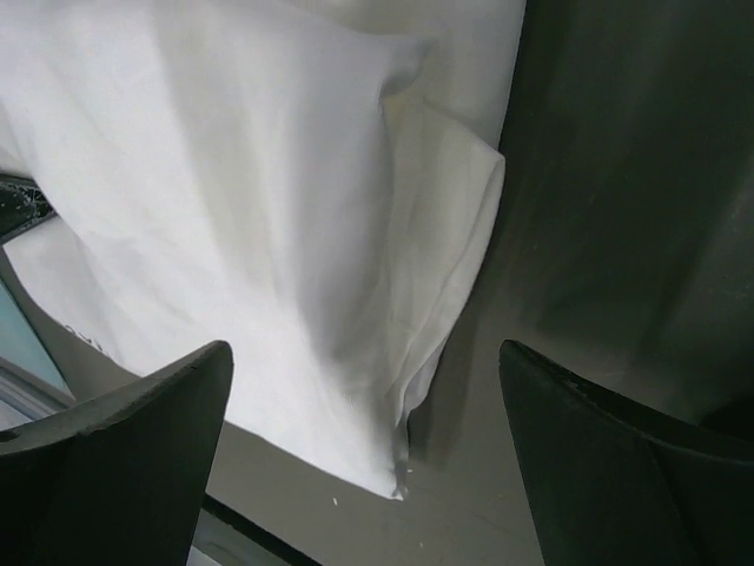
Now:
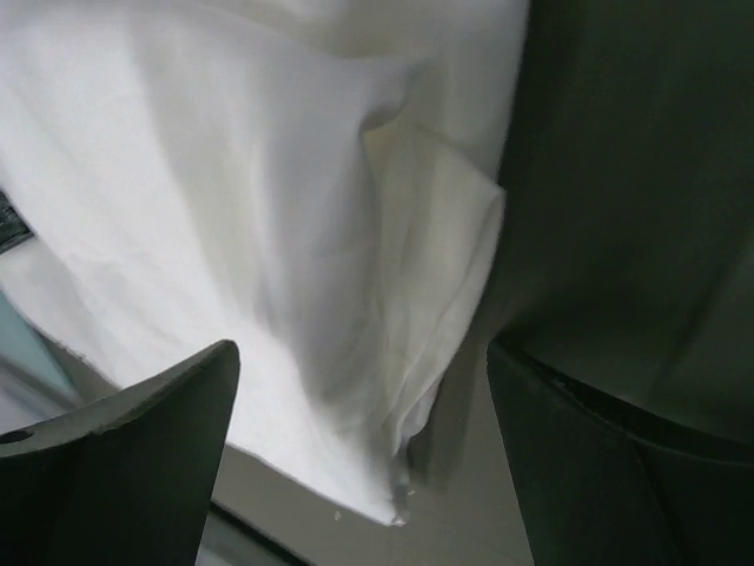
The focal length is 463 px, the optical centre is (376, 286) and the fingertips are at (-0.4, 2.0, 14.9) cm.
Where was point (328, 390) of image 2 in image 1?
[337, 349]
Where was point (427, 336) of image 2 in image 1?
[430, 303]
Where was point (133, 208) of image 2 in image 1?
[151, 184]
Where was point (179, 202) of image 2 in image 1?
[197, 177]
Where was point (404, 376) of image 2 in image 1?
[408, 345]
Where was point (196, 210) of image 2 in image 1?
[213, 184]
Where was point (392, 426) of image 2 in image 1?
[395, 396]
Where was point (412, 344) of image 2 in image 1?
[416, 314]
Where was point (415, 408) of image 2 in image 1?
[417, 377]
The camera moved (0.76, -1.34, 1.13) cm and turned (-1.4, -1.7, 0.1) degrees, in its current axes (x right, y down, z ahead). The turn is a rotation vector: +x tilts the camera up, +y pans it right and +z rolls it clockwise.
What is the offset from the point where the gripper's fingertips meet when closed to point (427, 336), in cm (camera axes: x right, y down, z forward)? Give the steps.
Same point in image 1: (430, 303)
Lens distortion: small
With the camera's turn undone = (430, 303) rotated by (1.4, 1.7, -0.1) degrees = (444, 292)
Disparity in y = 292 - 336 = -44 px
Pixels from centre = 292 - 286 = 6 px
Depth = (focal length × move down - pixels from centre × move ahead) / disparity = (463 × (-1.34) - 6 × 1.13) / (-44) = (-620.42 - 6.78) / (-44) = -627.2 / (-44) = 14.3 cm
Right of the camera = (x - centre x) × depth / focal length = (427 - 376) × 14.3 / 463 = 1.6 cm
Down from the camera = (y - centre y) × depth / focal length = (336 - 286) × 14.3 / 463 = 1.5 cm
Offset = (right, down, depth) - fingertips = (1.6, 1.5, 14.3) - (-0.4, 2.0, 14.9) = (2.0, -0.5, -0.6) cm
Would closing now pinch that exact spot? yes
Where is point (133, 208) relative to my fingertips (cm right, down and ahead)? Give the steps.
Same point in image 1: (151, 184)
Lens distortion: small
With the camera's turn undone = (151, 184) rotated by (1.4, 1.7, -0.1) degrees = (166, 174)
Disparity in y = 174 - 208 = -34 px
Pixels from centre = 174 - 286 = -112 px
Depth = (focal length × move down - pixels from centre × move ahead) / disparity = (463 × (-1.34) - (-112) × 1.13) / (-34) = (-620.42 - (-126.56)) / (-34) = -493.86 / (-34) = 14.5 cm
Right of the camera = (x - centre x) × depth / focal length = (133 - 376) × 14.5 / 463 = -7.6 cm
Down from the camera = (y - centre y) × depth / focal length = (208 - 286) × 14.5 / 463 = -2.4 cm
Offset = (right, down, depth) - fingertips = (-7.6, -2.4, 14.5) - (-0.4, 2.0, 14.9) = (-7.2, -4.4, -0.4) cm
Would closing now pinch that exact spot? no
